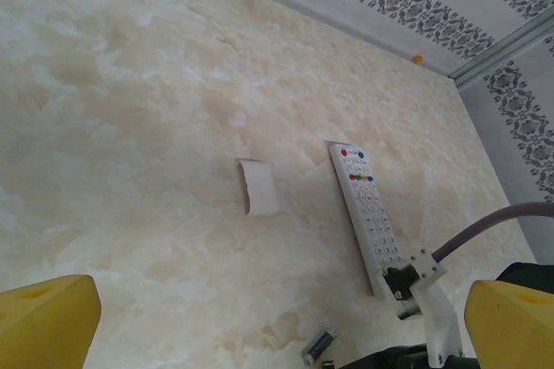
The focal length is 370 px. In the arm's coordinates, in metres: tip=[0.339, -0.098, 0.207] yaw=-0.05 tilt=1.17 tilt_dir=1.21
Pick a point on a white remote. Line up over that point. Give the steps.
White remote: pixel (376, 238)
Spot straight below the gripper: (92, 363)
Offset right in the image ≈ 0.244 m
Offset up in the image ≈ 0.134 m
Image right, in the arm's axes = (cos(yaw), sin(yaw)) = (cos(-0.05), sin(-0.05)) = (0.999, -0.050)
Image up, in the arm's axes = (-sin(yaw), cos(yaw)) = (0.050, 0.999)
Move = offset right * image right + offset up * image up = 0.244 * (0.999, -0.050) + 0.134 * (0.050, 0.999) = (0.250, 0.122) m
New position = tip + move = (0.339, -0.098) + (0.250, 0.122) = (0.589, 0.024) m
Distance to move = sqrt(0.250^2 + 0.122^2) = 0.278 m
Already lined up (within 0.02 m)? 0.278 >= 0.02, so no
